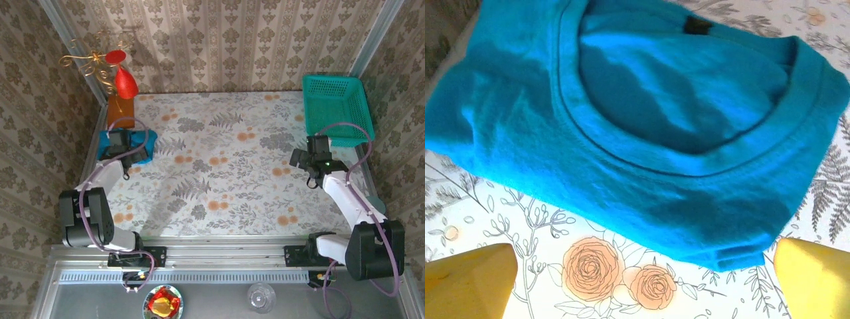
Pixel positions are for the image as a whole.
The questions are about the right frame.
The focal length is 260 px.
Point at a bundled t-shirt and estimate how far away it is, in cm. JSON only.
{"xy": [525, 132], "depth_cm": 14.8}
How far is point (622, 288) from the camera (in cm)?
16.3
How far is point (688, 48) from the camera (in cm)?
14.8
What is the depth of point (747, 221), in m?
0.140
